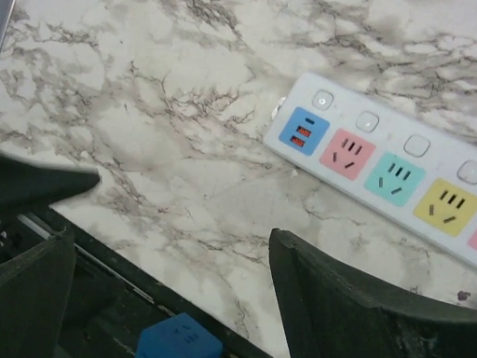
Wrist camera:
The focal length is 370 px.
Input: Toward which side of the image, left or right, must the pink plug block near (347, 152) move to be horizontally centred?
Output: left
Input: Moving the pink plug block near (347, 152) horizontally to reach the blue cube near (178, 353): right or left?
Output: left
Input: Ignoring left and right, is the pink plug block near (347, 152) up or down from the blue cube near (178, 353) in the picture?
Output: up
